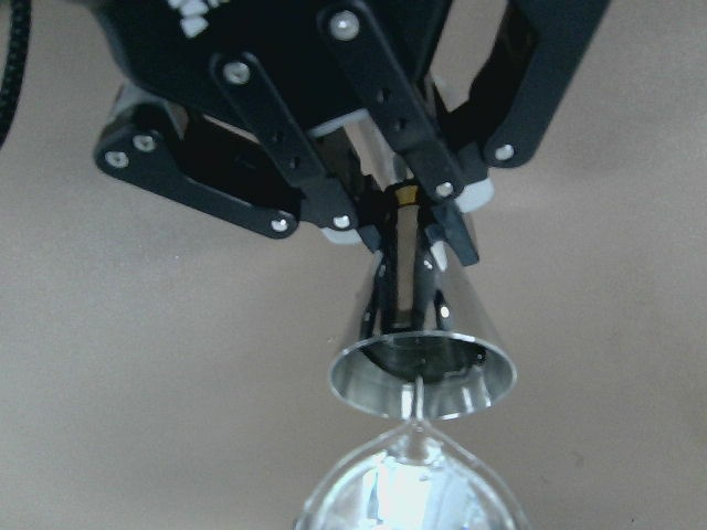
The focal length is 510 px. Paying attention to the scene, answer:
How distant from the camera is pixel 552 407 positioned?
0.330m

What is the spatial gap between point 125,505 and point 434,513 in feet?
1.335

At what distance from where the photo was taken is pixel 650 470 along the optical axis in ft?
1.124

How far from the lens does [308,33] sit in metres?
0.106

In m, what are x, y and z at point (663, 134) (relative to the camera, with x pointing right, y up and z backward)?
(0.150, 0.063, -0.248)

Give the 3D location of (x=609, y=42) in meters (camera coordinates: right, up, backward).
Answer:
(0.117, 0.102, -0.234)

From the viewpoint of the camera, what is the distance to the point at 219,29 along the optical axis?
10.6cm

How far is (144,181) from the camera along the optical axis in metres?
0.141

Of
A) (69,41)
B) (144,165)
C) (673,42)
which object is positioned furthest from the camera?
(69,41)

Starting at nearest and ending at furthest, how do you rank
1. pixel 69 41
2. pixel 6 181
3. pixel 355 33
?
pixel 355 33 → pixel 69 41 → pixel 6 181

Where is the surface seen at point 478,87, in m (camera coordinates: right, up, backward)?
(0.034, 0.048, -0.140)

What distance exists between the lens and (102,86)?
0.274m

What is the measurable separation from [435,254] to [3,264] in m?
0.315

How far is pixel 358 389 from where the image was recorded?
5.78 inches

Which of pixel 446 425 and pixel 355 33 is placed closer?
pixel 355 33

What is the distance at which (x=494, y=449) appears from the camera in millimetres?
352

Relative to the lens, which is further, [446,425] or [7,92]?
[446,425]

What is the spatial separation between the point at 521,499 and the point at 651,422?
0.352 ft

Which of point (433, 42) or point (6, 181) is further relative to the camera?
point (6, 181)

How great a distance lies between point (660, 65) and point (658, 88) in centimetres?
1.0

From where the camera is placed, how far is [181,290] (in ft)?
1.071

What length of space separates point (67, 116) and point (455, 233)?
0.238m

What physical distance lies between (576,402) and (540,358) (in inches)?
1.65
